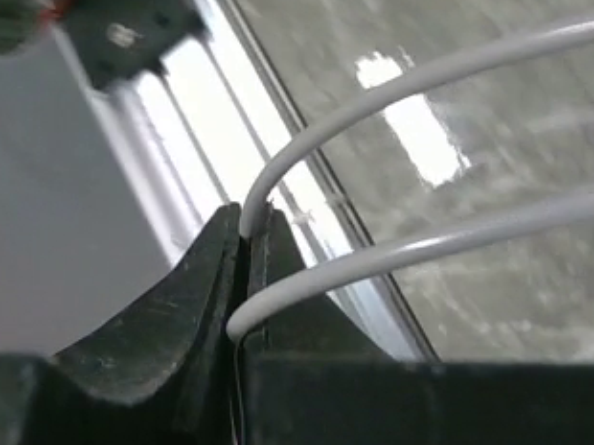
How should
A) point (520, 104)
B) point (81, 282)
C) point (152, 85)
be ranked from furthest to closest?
point (81, 282) > point (152, 85) > point (520, 104)

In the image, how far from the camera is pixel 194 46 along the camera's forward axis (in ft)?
1.19

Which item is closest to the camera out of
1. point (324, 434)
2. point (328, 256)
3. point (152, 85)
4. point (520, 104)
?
point (324, 434)

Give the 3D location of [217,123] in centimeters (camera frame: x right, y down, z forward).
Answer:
(-3.9, -4.8, 36.1)

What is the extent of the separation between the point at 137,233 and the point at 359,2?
0.16 metres

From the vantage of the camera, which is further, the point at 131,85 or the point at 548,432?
the point at 131,85

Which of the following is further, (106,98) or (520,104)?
(106,98)

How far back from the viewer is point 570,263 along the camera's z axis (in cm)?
30.5

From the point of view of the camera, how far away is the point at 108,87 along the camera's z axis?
1.245 ft

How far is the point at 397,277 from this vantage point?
1.097 ft

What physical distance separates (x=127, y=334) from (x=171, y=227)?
29.5 centimetres

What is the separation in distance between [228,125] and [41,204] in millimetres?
124

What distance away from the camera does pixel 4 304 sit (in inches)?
16.83

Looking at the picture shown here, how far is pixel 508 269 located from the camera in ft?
1.03

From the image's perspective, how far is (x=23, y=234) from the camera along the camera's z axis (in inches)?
16.40

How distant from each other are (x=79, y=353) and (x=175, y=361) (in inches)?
0.44

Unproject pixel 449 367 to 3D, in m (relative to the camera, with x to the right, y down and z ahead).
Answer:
(0.007, 0.006, 0.035)

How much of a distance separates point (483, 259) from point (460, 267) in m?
0.01

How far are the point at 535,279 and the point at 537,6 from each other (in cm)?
11.0

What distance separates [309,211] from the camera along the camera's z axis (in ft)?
1.14

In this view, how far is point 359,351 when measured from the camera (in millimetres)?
81

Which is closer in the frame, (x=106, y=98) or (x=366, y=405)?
(x=366, y=405)

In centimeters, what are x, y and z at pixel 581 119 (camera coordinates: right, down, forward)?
(11.2, -4.1, 29.7)
